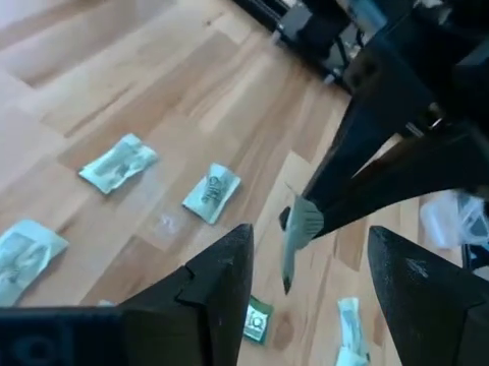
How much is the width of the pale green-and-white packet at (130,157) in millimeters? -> 28
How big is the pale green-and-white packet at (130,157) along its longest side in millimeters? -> 57
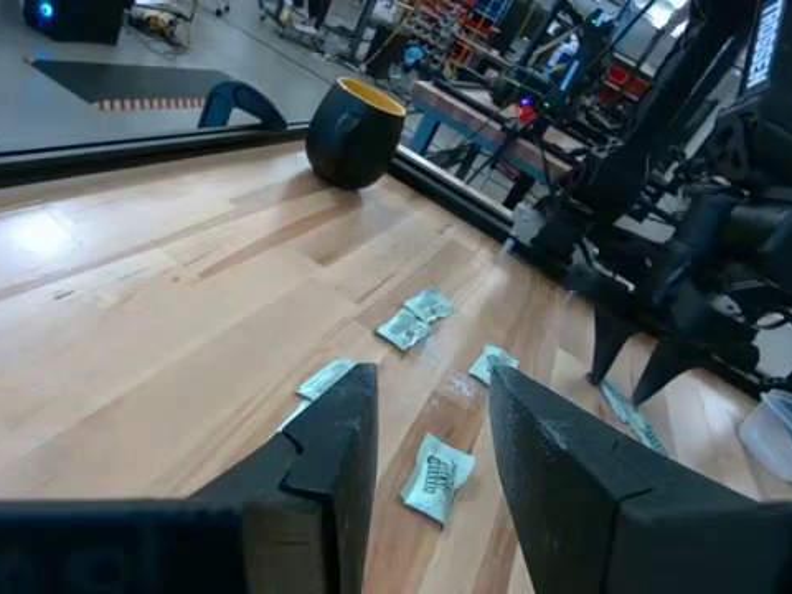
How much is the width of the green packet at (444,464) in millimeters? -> 27
